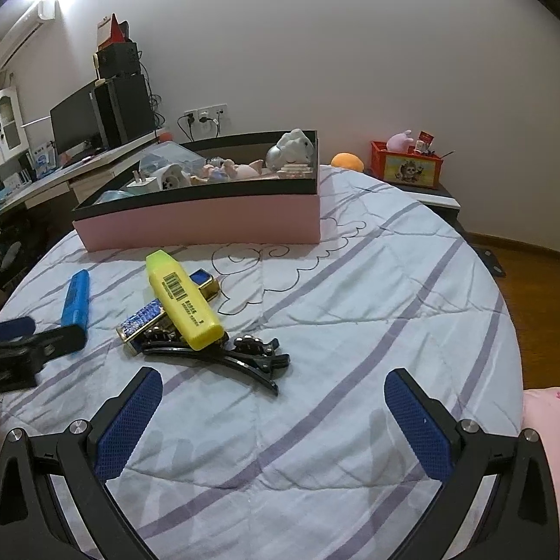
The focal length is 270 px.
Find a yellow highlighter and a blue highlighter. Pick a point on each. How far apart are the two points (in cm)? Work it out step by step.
Yellow highlighter: pixel (177, 292), depth ≈ 15.6 cm
Blue highlighter: pixel (74, 313), depth ≈ 16.5 cm
Offset in the image plane ≈ 9.7 cm
Depth offset = 16.5 - 15.6 = 0.9 cm
Total distance = √(offset in the image plane² + depth offset²) = √(9.7² + 0.9²) = 9.7 cm
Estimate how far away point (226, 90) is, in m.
1.020
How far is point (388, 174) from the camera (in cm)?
101.9
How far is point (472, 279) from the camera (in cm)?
16.7
